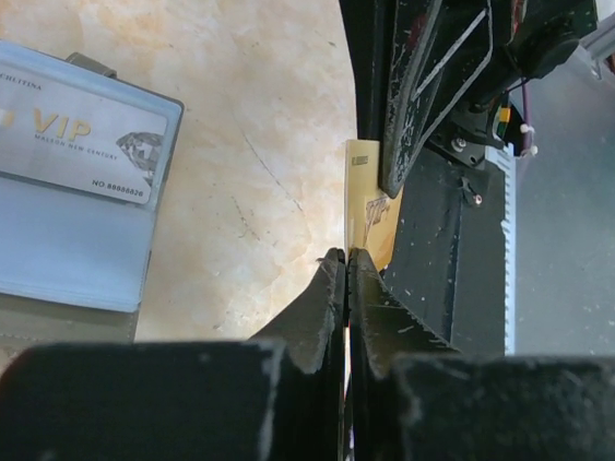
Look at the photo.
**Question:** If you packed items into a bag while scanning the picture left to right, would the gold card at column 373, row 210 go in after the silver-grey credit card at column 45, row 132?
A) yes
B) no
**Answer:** A

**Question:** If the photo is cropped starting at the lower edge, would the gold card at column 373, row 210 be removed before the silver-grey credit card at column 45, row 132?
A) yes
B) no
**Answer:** A

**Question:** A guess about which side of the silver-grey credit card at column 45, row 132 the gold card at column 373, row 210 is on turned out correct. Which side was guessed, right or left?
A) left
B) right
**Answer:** B

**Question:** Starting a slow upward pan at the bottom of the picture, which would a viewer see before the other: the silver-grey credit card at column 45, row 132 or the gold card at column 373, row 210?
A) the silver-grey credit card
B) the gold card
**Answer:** B

